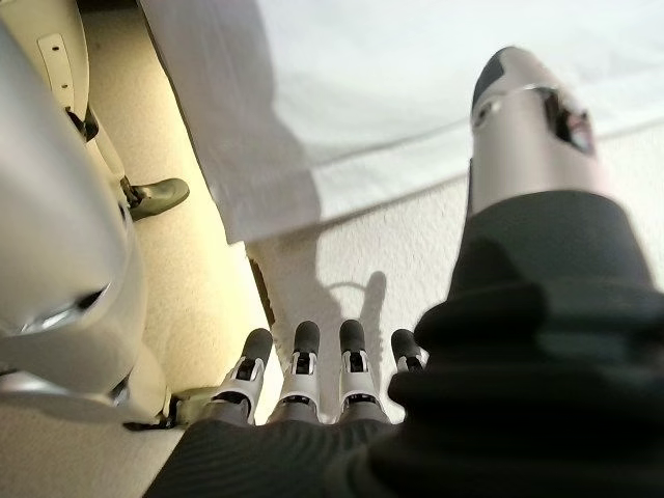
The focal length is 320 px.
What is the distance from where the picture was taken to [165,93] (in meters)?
0.800

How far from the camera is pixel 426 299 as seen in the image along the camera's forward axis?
318mm

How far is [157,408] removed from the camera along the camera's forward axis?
0.478 meters

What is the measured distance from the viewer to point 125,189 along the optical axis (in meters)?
0.678

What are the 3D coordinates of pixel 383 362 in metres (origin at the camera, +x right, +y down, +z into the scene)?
(0.055, 0.113, 0.330)

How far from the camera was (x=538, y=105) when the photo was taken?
63mm

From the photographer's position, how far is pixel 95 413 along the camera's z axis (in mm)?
354

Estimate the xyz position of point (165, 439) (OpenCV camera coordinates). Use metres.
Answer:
(-0.284, 0.320, 0.550)

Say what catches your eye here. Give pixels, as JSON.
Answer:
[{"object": "beige cover", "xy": [393, 259]}]

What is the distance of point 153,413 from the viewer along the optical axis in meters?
0.469

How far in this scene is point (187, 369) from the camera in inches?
23.77
